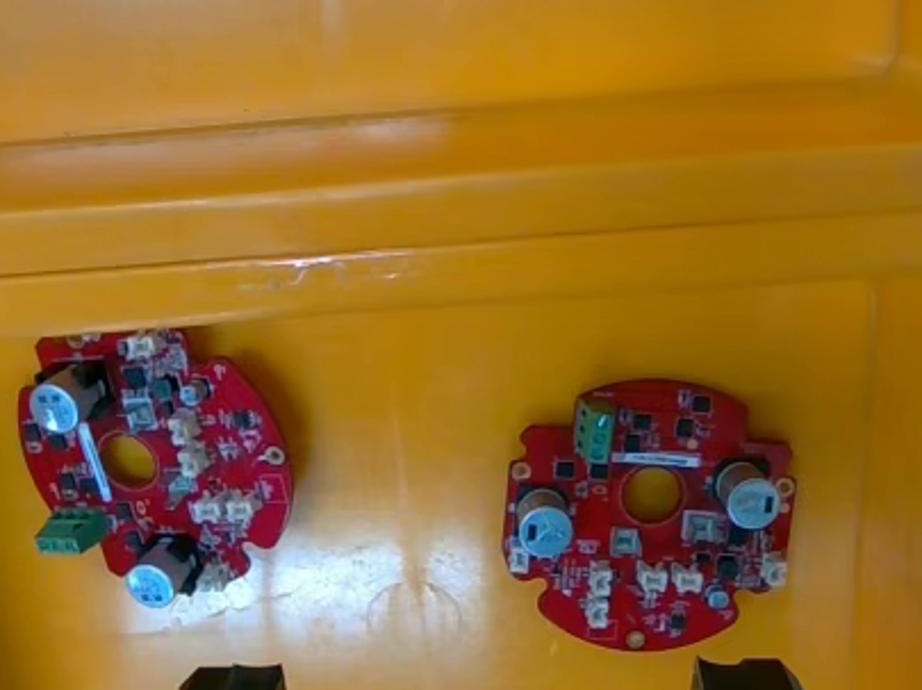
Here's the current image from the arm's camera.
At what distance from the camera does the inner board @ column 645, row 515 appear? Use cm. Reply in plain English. It's 28.6 cm away.
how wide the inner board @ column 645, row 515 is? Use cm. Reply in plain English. About 9.0 cm across.
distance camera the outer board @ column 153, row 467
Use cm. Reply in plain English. Depth: 28.2 cm.
